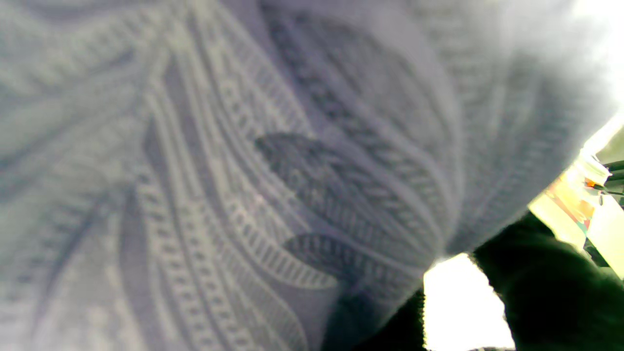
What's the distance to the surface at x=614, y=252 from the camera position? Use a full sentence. The distance from the camera to the surface at x=614, y=252 is 126.2 cm.
